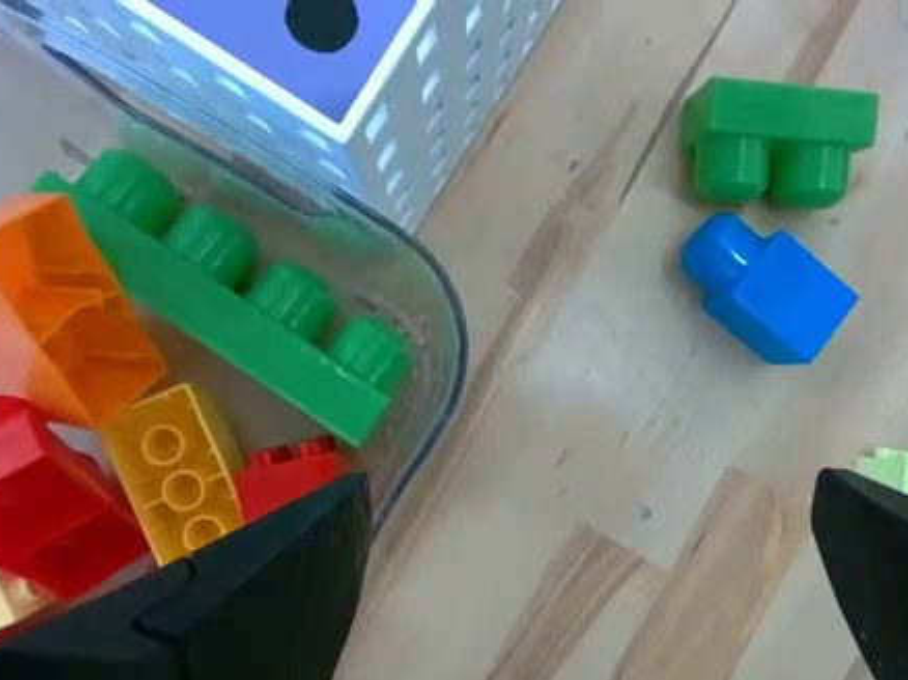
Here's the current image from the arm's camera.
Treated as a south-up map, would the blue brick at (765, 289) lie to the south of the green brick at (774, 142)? No
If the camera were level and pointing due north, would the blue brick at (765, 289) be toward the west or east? East
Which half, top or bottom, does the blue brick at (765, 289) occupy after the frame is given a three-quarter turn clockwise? Top
